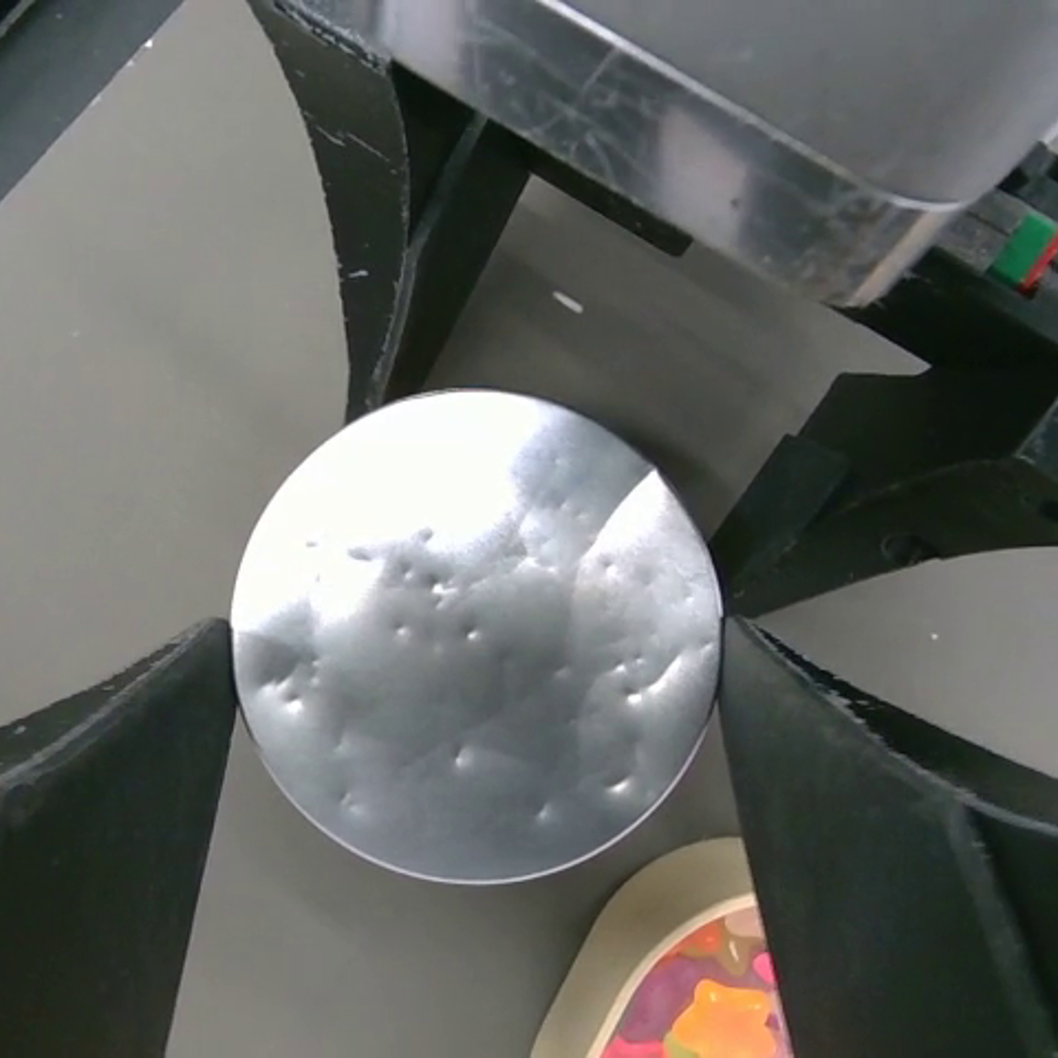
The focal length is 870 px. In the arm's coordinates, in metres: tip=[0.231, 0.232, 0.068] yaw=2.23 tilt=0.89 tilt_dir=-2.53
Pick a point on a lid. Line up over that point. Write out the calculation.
Lid: at (474, 635)
Going straight down, the gripper lands at: (478, 653)
Gap right in the picture ≈ -0.001 m
Gap up in the picture ≈ 0.005 m
Picture right, in the arm's axes = (cos(yaw), sin(yaw)) = (cos(2.23), sin(2.23)) = (-0.612, 0.790)
Picture up, in the arm's axes = (-sin(yaw), cos(yaw)) = (-0.790, -0.612)
Move = gap right * picture right + gap up * picture up = -0.001 * (-0.612, 0.790) + 0.005 * (-0.790, -0.612) = (-0.003, -0.004) m
Target = tip + move = (0.231, 0.232) + (-0.003, -0.004) = (0.228, 0.228) m
Length of the move = sqrt((-0.003)^2 + (-0.004)^2) = 0.005 m
Already lined up (within 0.02 m)? 0.005 < 0.02, so yes
